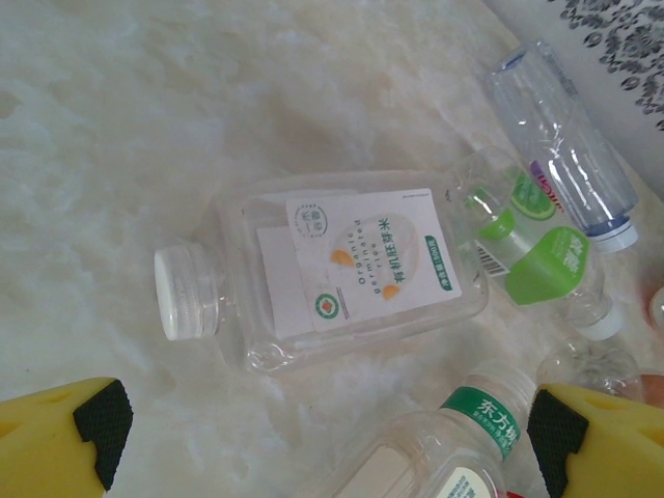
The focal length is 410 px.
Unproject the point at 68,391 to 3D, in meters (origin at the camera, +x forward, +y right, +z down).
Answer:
(0.081, -0.051, 0.028)

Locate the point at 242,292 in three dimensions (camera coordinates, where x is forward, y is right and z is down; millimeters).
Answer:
(163, -33, 16)

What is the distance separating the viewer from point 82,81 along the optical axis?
0.669 feet

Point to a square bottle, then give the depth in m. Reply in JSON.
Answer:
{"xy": [343, 270], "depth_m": 0.185}

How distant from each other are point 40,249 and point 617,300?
438mm

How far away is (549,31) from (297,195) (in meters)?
0.369

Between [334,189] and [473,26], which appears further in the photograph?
[473,26]

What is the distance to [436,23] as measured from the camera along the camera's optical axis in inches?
13.72

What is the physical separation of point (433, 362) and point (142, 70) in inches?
9.49

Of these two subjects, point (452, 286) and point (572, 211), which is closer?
point (452, 286)

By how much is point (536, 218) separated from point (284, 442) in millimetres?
197

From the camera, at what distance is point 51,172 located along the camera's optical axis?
18.7 centimetres

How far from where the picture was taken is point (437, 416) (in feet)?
0.687

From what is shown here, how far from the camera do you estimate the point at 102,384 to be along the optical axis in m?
0.085

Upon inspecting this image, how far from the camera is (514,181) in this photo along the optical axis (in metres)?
0.251

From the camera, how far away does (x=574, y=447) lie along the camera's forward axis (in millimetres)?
79

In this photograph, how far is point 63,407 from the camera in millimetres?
74

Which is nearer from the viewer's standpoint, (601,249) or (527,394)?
(527,394)
